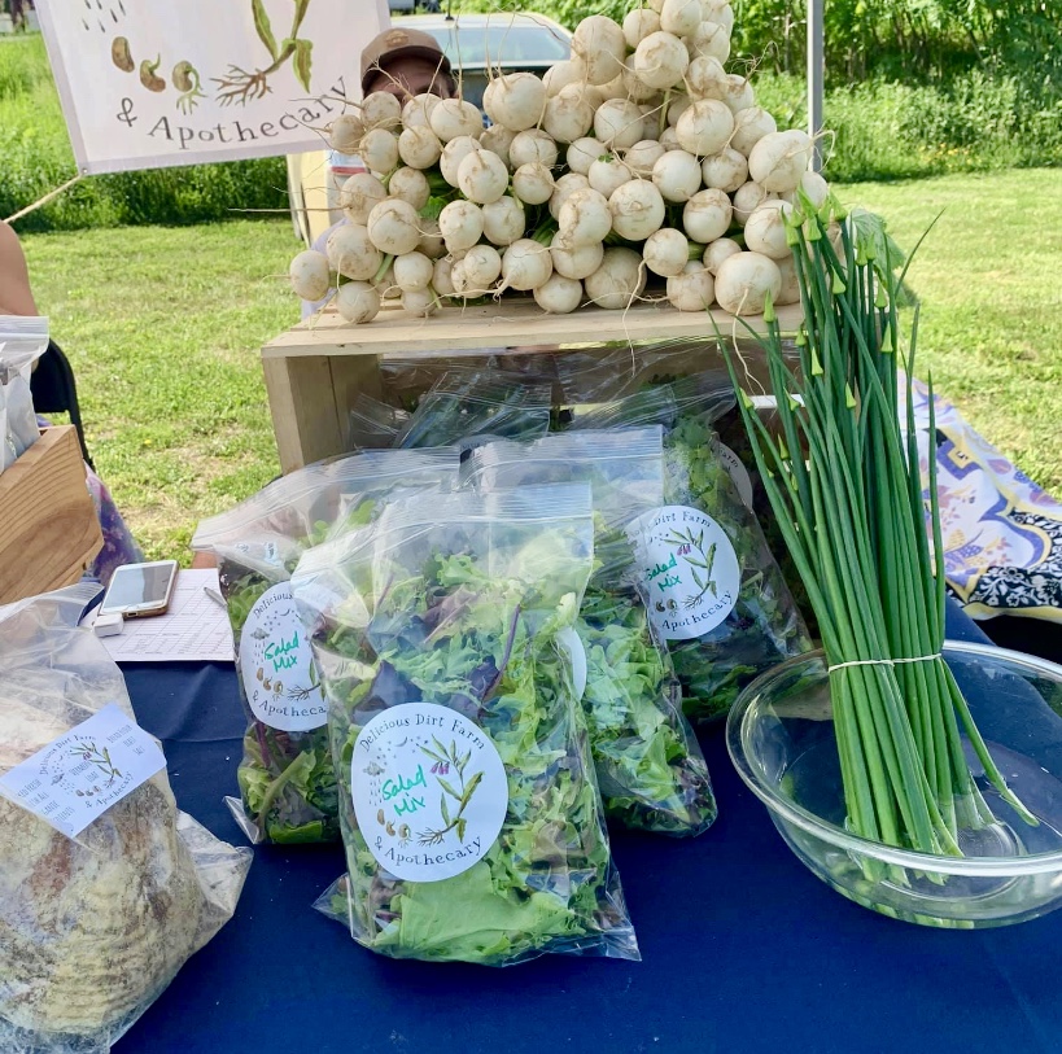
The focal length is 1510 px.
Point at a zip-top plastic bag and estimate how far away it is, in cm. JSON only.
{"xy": [463, 731], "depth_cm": 93.4}
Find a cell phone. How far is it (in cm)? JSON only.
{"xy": [140, 589], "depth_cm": 140.8}
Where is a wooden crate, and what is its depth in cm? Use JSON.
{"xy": [507, 324], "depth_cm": 116.9}
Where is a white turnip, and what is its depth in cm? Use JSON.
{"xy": [599, 48], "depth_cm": 116.2}
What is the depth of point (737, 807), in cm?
107.5
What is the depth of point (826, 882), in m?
0.996
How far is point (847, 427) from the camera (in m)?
1.004
